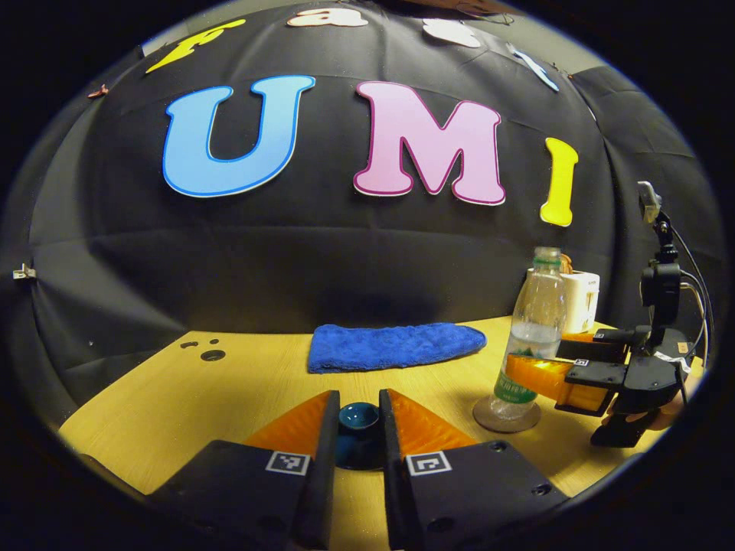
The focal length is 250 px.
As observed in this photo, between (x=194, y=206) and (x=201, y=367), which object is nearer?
(x=201, y=367)

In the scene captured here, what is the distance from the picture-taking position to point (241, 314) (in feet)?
1.560

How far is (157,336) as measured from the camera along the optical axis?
435mm

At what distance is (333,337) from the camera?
469 millimetres

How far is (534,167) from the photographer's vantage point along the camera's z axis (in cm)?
44.8

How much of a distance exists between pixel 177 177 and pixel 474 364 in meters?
0.660

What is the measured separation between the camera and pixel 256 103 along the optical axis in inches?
12.43

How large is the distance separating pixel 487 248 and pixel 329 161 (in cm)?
38.5

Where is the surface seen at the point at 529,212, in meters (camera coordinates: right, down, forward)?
(0.394, -0.174, 0.482)

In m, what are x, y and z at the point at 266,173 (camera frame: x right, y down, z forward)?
(-0.170, -0.199, 0.358)

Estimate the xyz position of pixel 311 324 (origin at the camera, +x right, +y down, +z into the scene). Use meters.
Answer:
(-0.120, 0.122, 0.512)

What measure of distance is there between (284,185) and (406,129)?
0.847 feet

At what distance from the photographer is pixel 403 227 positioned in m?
0.447

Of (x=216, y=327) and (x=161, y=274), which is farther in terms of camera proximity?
(x=216, y=327)

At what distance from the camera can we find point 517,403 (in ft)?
0.616

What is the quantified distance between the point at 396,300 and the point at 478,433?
0.348 metres

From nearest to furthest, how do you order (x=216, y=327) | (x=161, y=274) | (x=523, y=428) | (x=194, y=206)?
1. (x=523, y=428)
2. (x=194, y=206)
3. (x=161, y=274)
4. (x=216, y=327)

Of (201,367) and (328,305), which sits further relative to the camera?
(328,305)

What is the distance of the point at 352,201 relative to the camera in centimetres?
41.2

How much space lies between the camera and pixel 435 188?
0.424 m

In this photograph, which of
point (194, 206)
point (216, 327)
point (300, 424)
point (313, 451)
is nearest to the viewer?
point (313, 451)

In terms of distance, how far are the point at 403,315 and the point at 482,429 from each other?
1.139 feet

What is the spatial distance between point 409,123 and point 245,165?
0.317 metres
